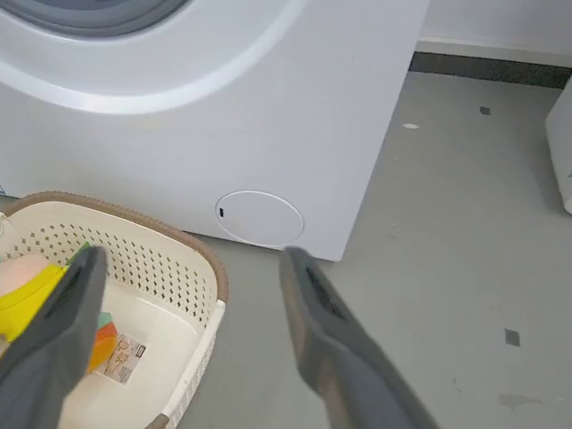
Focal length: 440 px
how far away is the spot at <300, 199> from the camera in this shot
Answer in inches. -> Approximately 20.6 inches.
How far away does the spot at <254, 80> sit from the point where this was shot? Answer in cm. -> Approximately 40.8 centimetres.
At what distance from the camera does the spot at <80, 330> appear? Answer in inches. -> Approximately 3.1 inches.
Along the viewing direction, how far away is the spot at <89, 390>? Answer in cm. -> Approximately 48.0 centimetres.
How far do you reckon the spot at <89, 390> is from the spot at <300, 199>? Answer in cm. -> Approximately 34.0 centimetres.
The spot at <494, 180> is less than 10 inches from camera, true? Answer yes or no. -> No.
